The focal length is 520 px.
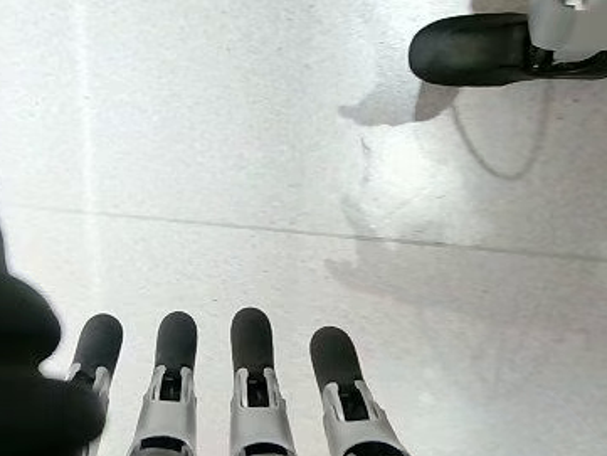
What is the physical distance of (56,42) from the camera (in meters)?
0.72

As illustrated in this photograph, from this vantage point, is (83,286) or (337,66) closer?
(337,66)

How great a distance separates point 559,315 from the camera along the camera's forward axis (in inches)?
26.65

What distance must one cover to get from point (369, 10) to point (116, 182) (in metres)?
0.41

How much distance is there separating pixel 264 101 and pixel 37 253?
1.500ft

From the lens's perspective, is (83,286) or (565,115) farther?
(83,286)

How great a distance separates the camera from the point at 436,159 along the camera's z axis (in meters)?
0.66

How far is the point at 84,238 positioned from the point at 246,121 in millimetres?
323

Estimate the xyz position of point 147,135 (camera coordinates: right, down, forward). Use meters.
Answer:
(-0.223, -0.134, 0.728)

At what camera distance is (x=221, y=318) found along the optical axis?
772mm

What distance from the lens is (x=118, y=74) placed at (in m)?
0.71

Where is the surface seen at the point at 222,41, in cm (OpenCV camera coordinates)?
(-10.5, -24.3, 68.1)

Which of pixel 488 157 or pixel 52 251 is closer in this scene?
pixel 488 157

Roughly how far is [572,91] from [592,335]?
267 mm

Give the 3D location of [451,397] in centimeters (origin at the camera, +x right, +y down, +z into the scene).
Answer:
(17.6, 21.2, 72.3)

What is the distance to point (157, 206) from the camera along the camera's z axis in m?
0.75

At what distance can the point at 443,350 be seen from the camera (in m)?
0.71

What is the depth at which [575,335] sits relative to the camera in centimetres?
67.8

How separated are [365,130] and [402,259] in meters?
0.17

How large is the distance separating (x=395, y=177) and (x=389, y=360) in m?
0.24

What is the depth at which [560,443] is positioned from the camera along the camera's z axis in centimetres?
71.0
